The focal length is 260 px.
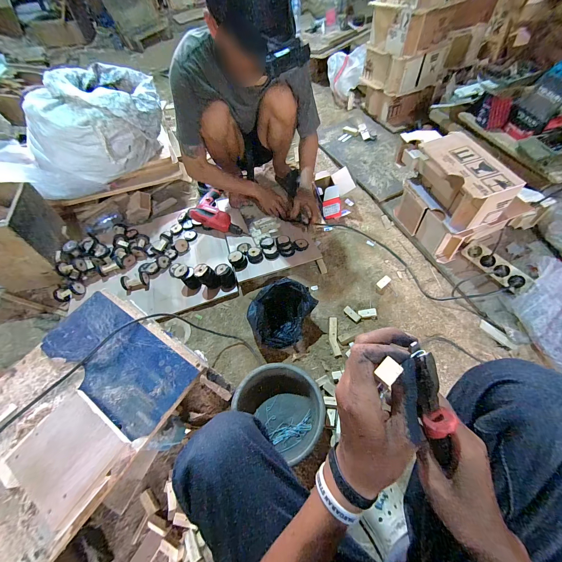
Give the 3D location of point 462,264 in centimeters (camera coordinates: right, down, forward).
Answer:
(56.9, -5.3, 82.3)

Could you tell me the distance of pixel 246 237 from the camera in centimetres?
94.5

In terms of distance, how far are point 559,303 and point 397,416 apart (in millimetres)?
766

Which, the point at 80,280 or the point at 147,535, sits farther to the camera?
the point at 80,280

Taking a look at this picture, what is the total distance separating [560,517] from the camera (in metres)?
0.263

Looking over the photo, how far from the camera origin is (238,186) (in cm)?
92.6

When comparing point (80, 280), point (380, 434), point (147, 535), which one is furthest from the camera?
point (80, 280)

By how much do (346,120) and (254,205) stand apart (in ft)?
2.332

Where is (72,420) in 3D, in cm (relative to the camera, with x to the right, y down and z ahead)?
(-35.6, 23.9, 44.8)

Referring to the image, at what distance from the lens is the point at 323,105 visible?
1.529 metres

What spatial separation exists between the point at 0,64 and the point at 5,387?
2.012 metres

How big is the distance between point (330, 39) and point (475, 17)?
77.2 centimetres

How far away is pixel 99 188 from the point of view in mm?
980

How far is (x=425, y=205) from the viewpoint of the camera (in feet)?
2.644

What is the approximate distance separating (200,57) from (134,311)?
0.674 m

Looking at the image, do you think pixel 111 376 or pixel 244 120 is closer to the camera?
pixel 111 376

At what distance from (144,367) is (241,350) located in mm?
317

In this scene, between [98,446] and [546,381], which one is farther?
[98,446]

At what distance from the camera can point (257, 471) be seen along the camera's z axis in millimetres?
353

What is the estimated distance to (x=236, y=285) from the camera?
87.4 centimetres

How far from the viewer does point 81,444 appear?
42.3cm

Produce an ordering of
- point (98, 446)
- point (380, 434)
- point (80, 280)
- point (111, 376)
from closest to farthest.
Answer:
point (380, 434), point (98, 446), point (111, 376), point (80, 280)

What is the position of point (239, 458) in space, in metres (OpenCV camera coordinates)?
(-0.056, 0.238, 0.351)
